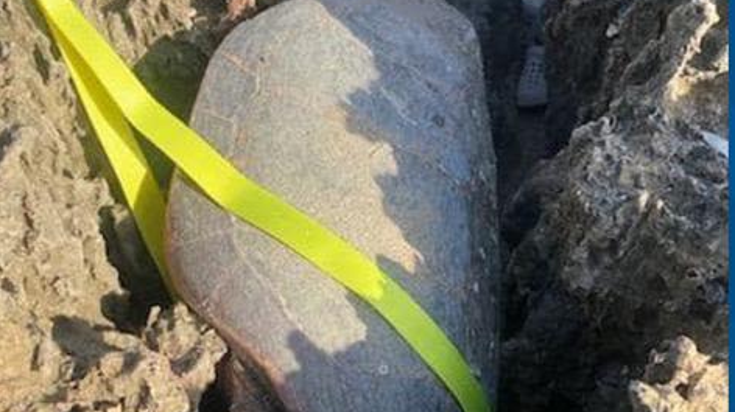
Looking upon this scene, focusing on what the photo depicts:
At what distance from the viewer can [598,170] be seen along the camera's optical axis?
2.64m

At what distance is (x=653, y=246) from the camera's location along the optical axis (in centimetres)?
251

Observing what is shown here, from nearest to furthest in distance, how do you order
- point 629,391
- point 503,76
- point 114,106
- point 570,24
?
point 629,391 → point 114,106 → point 570,24 → point 503,76

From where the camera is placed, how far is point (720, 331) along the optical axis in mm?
2439

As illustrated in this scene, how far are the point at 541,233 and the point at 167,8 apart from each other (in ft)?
3.86

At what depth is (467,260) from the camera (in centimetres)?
270

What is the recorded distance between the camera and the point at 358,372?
2504 millimetres

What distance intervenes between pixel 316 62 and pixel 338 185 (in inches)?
15.6

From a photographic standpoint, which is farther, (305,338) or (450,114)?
(450,114)

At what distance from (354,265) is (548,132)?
1352mm

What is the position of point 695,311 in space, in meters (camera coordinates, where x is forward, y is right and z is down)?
(2.48, 0.73, 0.24)

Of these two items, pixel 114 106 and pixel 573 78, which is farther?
pixel 573 78

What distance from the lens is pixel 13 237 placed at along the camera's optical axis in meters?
2.23

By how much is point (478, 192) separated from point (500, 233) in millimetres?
294

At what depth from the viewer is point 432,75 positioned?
303cm

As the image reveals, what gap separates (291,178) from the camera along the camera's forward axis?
2.67 metres

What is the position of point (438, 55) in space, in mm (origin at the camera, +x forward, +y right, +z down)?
(3114, 197, -421)

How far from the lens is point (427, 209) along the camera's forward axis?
8.85 ft

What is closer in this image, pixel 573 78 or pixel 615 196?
pixel 615 196

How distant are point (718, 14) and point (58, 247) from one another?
1.72 metres

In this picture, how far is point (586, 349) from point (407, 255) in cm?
54

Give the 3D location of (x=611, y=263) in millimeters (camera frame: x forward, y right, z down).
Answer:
(2591, 566, 135)

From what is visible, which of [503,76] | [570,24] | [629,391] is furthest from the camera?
[503,76]
